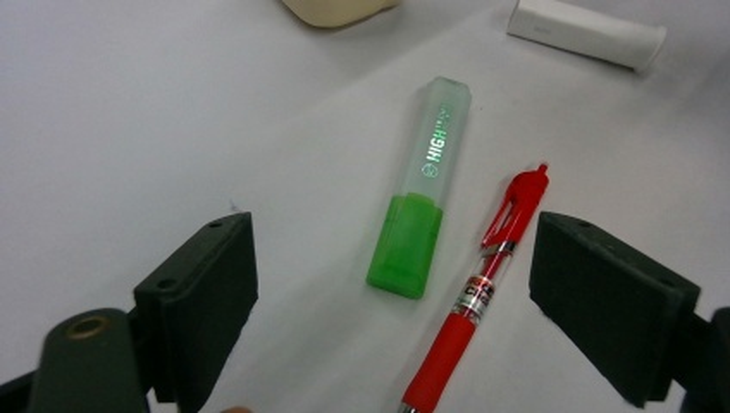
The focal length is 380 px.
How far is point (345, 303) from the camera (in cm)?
15.3
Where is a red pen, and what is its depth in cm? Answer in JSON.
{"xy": [527, 184], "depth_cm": 18.0}
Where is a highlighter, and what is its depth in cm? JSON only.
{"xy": [408, 233], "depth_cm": 15.7}
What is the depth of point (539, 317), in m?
0.160
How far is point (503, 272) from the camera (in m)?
0.167
